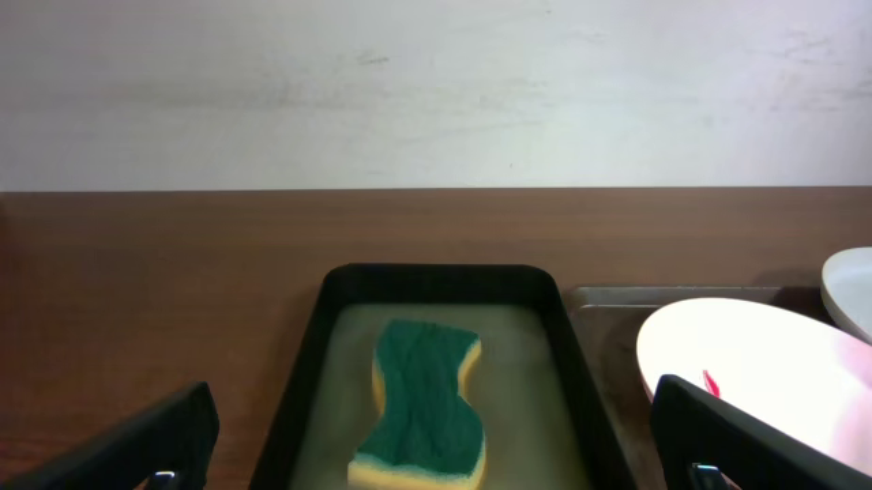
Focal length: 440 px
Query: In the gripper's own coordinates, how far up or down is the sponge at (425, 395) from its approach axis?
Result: 12.6 centimetres down
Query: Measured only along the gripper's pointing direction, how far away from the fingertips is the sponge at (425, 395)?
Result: 12.8 centimetres
